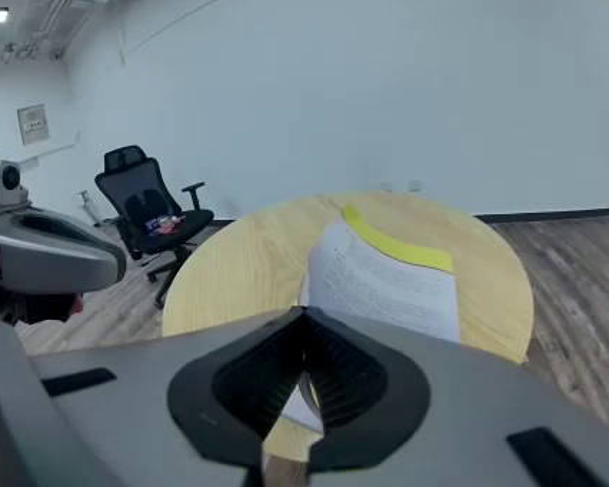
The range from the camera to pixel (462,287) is 247 millimetres.
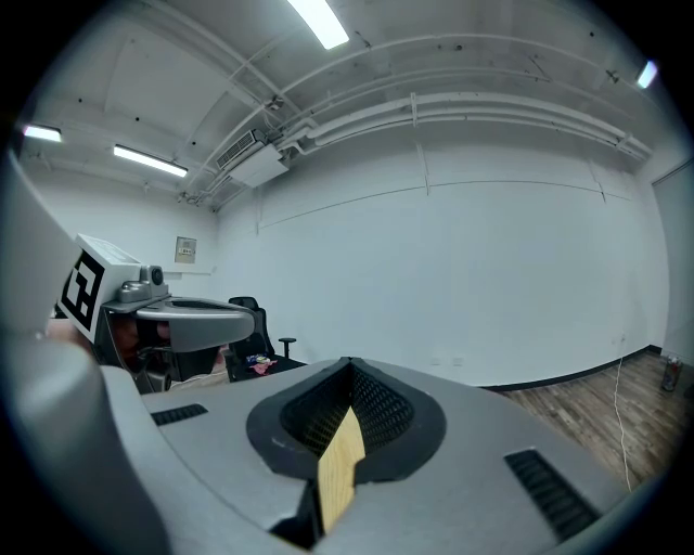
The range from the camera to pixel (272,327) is 2260 millimetres.
